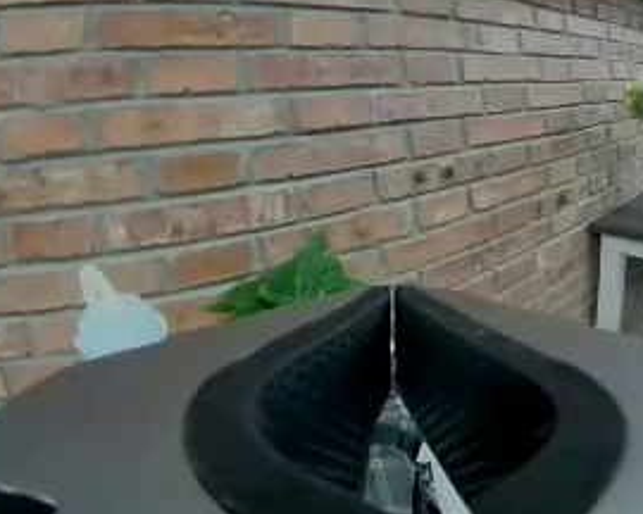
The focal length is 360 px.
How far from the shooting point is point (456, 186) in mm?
597

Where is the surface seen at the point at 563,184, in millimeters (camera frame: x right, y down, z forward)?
(557, -134, 715)

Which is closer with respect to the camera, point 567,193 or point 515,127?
point 515,127

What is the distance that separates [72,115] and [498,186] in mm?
697

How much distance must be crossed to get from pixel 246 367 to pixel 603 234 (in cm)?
101.3

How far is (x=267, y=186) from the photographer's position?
19.18 inches

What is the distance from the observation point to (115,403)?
6.7cm

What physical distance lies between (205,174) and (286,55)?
0.631 feet

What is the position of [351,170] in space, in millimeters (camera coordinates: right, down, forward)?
(42, -125, 520)

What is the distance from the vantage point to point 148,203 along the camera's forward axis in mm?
448

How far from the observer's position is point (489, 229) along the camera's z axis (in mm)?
655

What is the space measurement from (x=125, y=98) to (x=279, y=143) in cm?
20.5

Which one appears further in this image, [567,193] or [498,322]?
[567,193]

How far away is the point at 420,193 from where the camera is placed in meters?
0.574

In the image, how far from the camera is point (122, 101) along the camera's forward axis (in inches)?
15.56

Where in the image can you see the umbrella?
[396,472]

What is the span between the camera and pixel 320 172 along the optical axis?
50.5 centimetres

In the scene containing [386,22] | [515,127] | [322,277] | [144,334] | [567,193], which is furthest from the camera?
[567,193]
